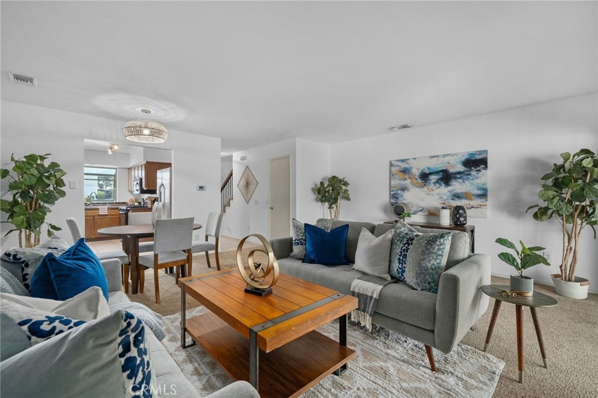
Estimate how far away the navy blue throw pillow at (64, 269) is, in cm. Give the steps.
Edge pixels: (30, 284), (108, 284)
Physical size: about 34.4 cm
Size in the image = 108 - 30 = 78 px
Focal length: about 260 px
Depth = focal length * physical size / size in the image = 260 * 34.4 / 78 = 114.7 cm
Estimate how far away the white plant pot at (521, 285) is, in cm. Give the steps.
Edge pixels: (509, 285), (533, 284)
Physical size: about 15.9 cm
Size in the image = sqrt((533 - 509)^2 + (285 - 284)^2) = 24 px
Depth = focal length * physical size / size in the image = 260 * 15.9 / 24 = 172.2 cm
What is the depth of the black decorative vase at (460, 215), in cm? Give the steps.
Edge pixels: (459, 205), (459, 226)
Physical size: about 31.1 cm
Size in the image = 226 - 205 = 21 px
Depth = focal length * physical size / size in the image = 260 * 31.1 / 21 = 385.0 cm
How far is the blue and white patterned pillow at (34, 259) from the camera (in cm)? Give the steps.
Edge pixels: (59, 236), (19, 280)
Physical size: about 27.7 cm
Size in the image = sqrt((59 - 19)^2 + (280 - 236)^2) = 59 px
Depth = focal length * physical size / size in the image = 260 * 27.7 / 59 = 122.1 cm
